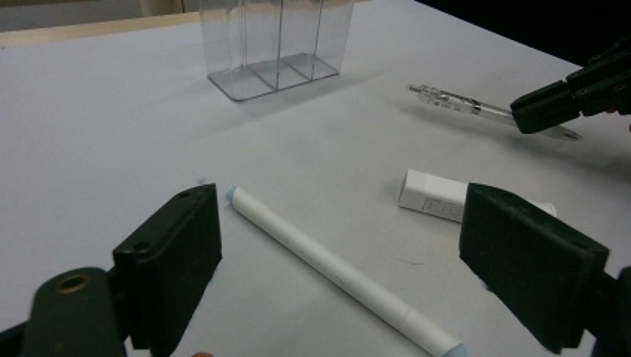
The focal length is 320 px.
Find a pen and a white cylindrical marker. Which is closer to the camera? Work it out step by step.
Pen: at (436, 97), depth: about 30.1 cm
White cylindrical marker: at (417, 327), depth: about 14.6 cm
Depths: 14.6 < 30.1
Closer to the camera: white cylindrical marker
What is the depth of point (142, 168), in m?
0.21
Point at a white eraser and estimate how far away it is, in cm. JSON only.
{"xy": [432, 195], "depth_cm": 19.9}
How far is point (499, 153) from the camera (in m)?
0.27
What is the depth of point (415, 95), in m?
0.33
